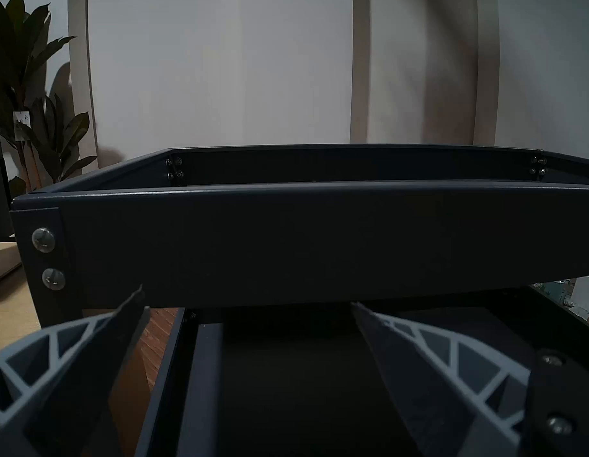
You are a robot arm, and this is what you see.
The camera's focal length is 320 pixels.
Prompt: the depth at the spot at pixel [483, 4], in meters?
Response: Maybe 1.513 meters.

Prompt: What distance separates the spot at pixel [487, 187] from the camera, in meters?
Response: That's 0.159 meters.

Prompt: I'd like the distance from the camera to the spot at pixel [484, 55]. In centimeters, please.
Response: It's roughly 158.7 centimeters from the lens.

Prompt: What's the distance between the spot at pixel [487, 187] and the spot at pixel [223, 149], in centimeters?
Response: The distance is about 37.9 centimeters.

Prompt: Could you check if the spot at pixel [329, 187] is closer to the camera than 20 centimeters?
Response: Yes.

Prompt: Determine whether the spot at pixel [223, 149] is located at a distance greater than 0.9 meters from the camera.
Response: No.

